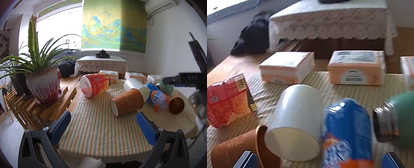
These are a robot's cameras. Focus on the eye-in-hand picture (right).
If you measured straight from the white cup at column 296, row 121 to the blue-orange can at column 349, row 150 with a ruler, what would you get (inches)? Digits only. 2.8
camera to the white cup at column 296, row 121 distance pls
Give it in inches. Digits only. 8.3
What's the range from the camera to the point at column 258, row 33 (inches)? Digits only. 53.6
